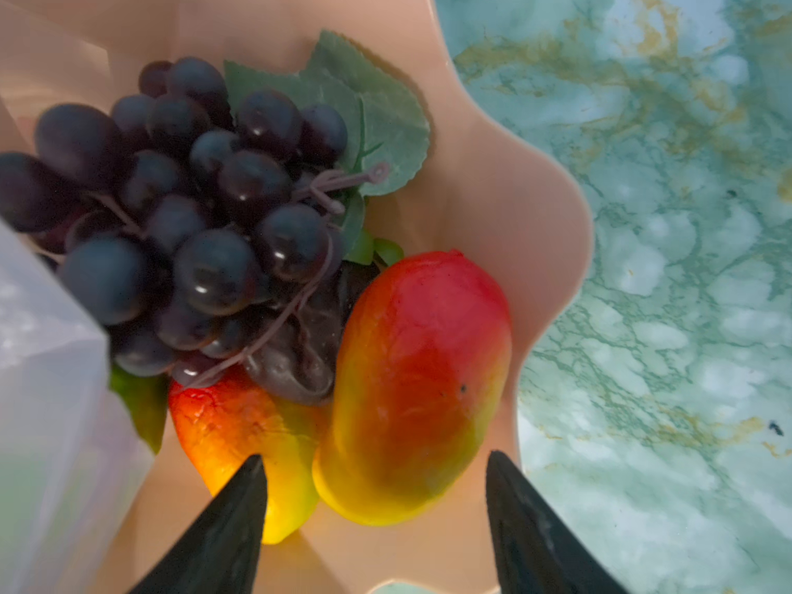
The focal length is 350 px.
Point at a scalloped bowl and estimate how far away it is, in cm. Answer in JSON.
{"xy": [70, 29], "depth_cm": 12.4}
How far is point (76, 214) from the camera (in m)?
0.09
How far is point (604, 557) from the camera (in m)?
0.17
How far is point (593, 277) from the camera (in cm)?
15.8
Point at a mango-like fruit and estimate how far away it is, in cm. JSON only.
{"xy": [427, 337], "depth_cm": 8.6}
